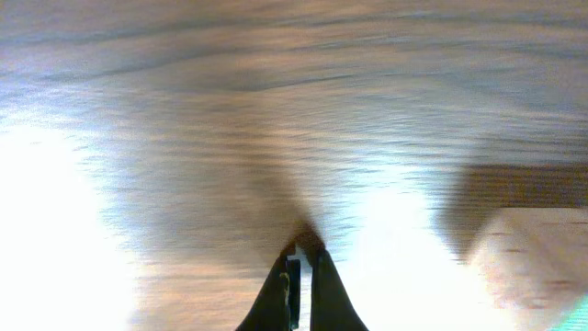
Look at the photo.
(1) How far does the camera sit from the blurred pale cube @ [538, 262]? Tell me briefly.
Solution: Estimated at 80 mm.
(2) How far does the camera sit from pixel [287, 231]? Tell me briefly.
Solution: Estimated at 88 mm.
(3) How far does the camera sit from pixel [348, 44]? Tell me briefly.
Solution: Estimated at 63 mm.
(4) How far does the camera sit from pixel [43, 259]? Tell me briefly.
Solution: Estimated at 84 mm.
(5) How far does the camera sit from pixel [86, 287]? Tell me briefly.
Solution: Estimated at 92 mm.
